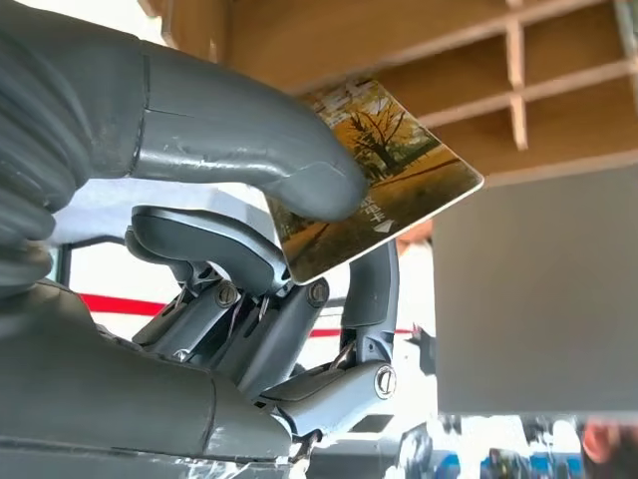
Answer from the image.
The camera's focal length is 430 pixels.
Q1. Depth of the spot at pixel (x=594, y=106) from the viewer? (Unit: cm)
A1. 15.1 centimetres.

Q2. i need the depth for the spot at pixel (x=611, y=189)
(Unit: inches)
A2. 10.5 inches.

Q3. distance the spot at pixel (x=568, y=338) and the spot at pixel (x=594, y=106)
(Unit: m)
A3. 0.149 metres.

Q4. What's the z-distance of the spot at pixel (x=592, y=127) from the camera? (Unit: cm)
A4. 14.9 centimetres.

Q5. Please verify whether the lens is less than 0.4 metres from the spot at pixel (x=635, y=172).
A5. Yes.

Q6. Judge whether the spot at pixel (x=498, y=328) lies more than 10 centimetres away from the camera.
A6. Yes.

